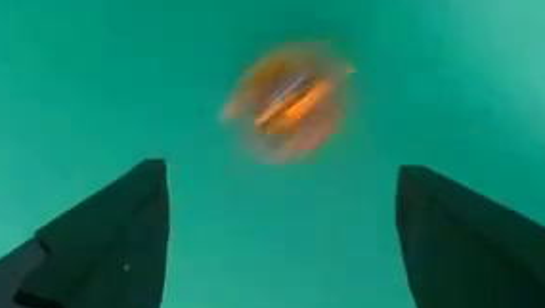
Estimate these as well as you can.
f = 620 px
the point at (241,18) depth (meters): 0.125
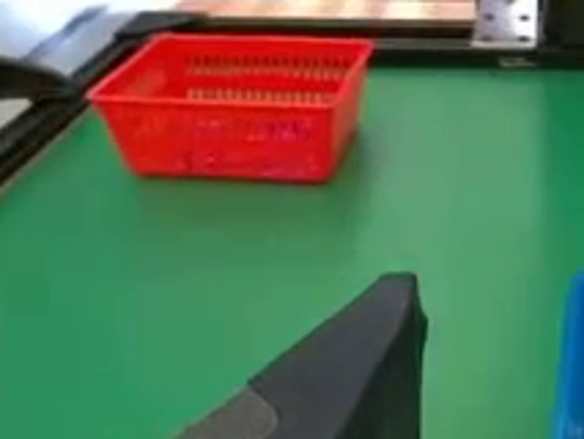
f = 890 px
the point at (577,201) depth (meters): 0.501
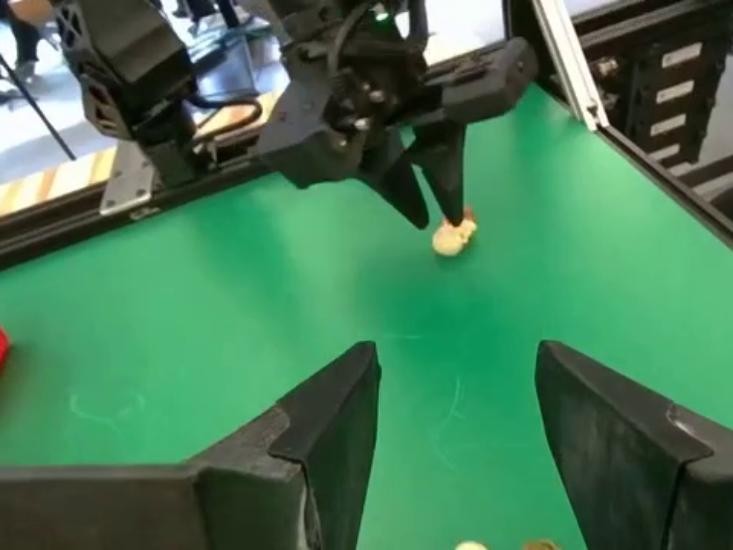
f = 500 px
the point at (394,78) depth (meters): 0.292
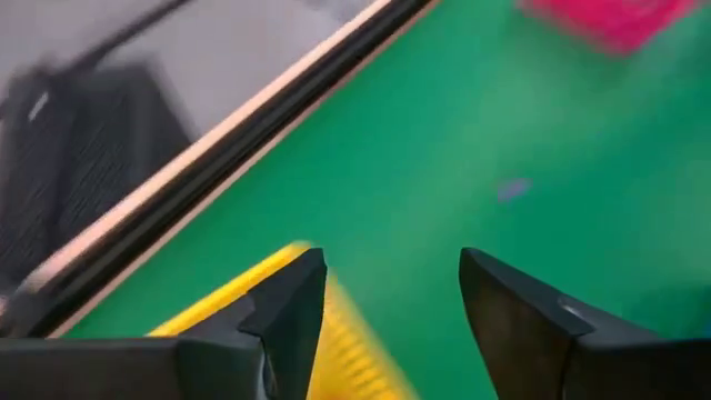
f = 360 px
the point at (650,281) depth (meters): 0.264
